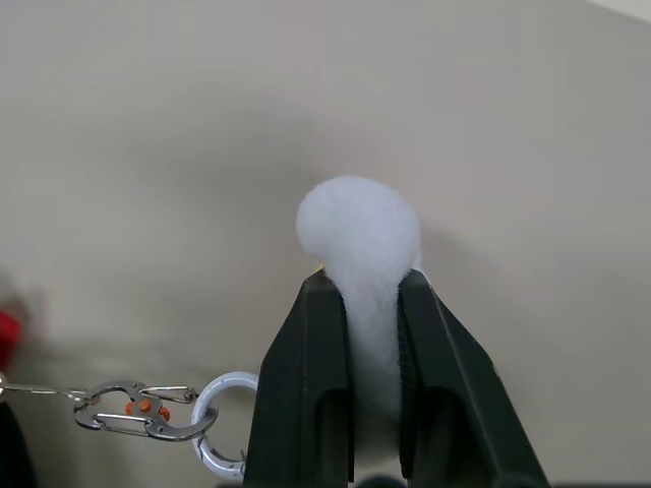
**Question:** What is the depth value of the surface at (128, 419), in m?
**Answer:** 0.106 m.

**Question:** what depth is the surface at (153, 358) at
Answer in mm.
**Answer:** 120 mm.

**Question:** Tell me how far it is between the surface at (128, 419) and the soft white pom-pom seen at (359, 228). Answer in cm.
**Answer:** 8.2 cm.

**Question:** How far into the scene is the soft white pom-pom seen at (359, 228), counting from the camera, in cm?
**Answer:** 7.7 cm.

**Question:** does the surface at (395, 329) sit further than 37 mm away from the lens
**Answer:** Yes.

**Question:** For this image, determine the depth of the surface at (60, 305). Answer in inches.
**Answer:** 5.0 in.

